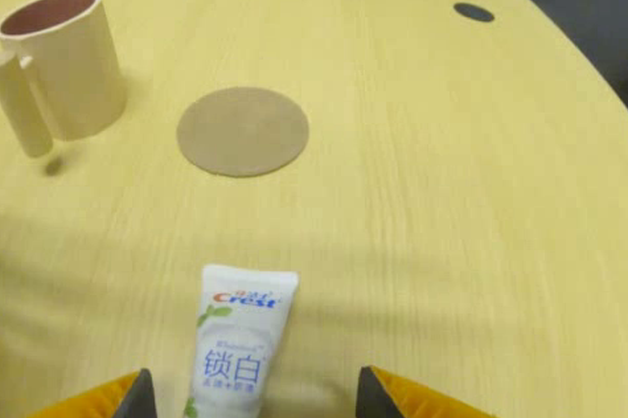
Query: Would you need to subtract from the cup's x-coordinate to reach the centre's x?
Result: no
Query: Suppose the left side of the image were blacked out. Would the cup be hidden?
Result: yes
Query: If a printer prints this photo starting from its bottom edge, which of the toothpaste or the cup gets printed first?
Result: the toothpaste
